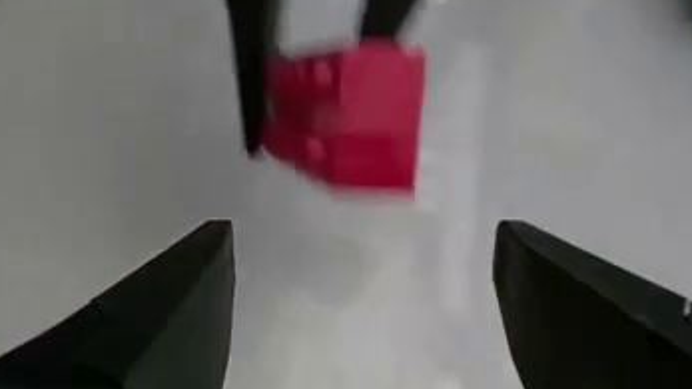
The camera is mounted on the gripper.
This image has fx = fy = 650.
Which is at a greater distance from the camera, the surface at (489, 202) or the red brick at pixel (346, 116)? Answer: the surface at (489, 202)
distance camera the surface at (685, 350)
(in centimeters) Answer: 6.9 centimeters
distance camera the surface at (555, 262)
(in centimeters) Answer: 9.1 centimeters
